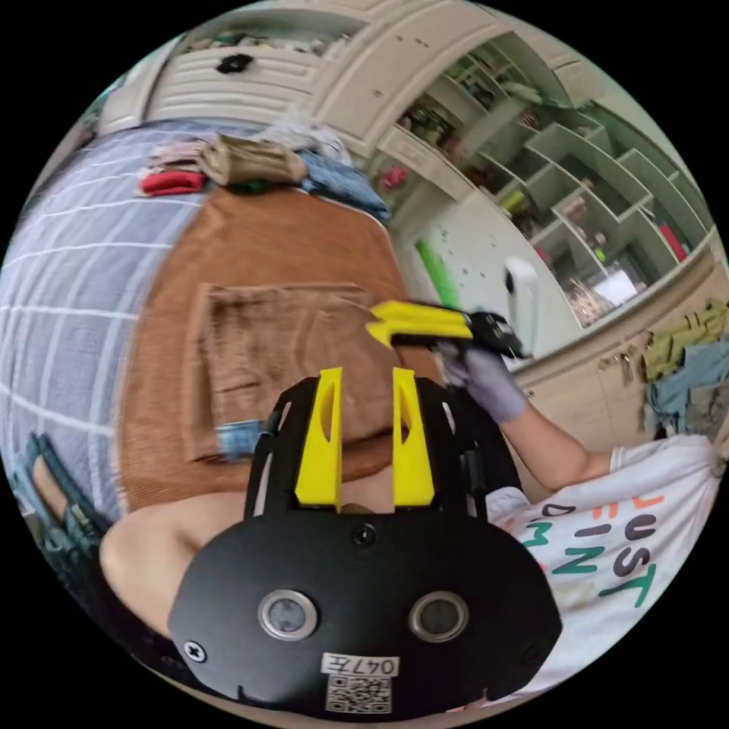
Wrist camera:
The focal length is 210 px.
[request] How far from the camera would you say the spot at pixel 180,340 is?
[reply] Roughly 524 millimeters.
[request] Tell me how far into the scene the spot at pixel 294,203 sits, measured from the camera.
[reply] Roughly 1119 millimeters.
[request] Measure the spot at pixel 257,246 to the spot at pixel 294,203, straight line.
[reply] Roughly 593 millimeters.
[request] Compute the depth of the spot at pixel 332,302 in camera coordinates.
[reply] Roughly 822 millimeters.
